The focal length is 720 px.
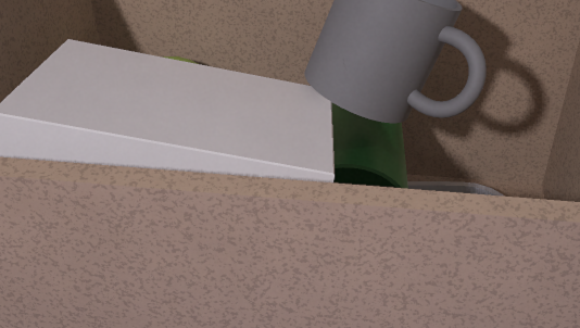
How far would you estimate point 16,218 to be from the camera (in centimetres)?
31.3

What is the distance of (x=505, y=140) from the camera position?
0.593 m

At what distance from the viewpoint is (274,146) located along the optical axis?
0.358 metres

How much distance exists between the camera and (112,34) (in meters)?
0.590

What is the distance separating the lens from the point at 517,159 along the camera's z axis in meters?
0.603

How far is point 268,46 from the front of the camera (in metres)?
0.573

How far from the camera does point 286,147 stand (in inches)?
14.16

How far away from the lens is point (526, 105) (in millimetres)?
570
